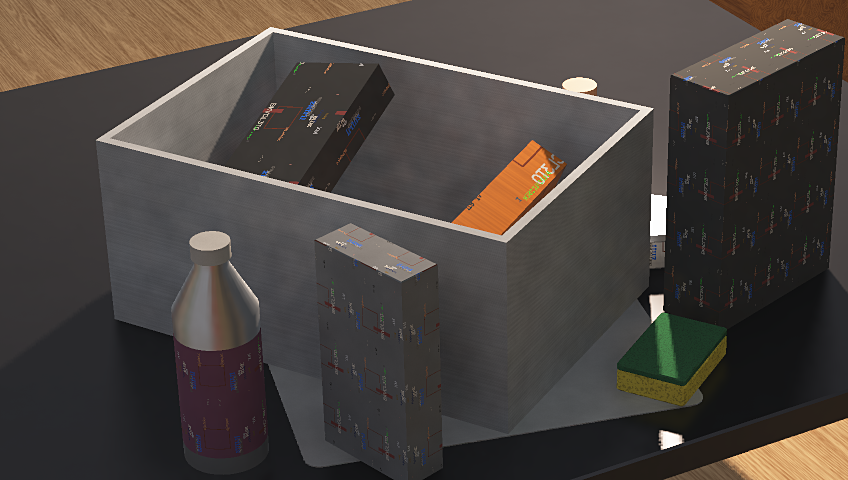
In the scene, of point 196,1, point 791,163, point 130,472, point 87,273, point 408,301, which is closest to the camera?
point 408,301

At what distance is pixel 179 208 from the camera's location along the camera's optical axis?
5.953 ft

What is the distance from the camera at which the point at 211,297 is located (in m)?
1.64

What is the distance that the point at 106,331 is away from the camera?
189.5 centimetres

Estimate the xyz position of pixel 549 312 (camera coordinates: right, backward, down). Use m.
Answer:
(0.099, -1.759, 0.057)

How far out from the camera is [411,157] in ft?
6.55

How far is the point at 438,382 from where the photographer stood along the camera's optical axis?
1.66 meters

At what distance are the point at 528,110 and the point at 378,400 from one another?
0.36m

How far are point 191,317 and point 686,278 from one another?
0.45 metres

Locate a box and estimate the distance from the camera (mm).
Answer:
[380,352], 1643 mm

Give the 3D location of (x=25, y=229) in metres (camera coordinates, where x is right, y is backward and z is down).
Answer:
(-0.367, -2.059, -0.010)

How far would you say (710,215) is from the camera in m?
1.82

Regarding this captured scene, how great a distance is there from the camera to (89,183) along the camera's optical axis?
7.012 ft

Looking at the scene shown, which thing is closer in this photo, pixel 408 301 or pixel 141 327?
pixel 408 301

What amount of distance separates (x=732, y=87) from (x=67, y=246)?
635mm

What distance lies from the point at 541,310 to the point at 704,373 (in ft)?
0.50

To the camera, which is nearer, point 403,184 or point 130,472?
point 130,472

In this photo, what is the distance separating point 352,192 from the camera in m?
2.05
